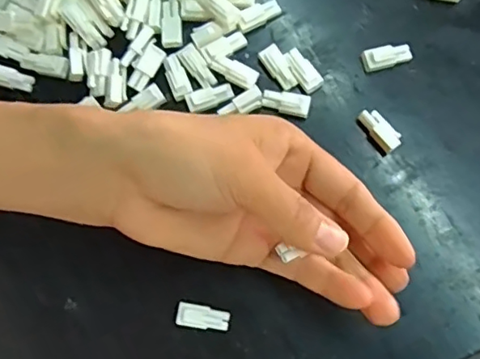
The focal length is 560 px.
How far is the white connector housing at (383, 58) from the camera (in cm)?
29.7
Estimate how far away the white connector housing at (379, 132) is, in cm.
28.9
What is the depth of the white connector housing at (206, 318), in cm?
27.2
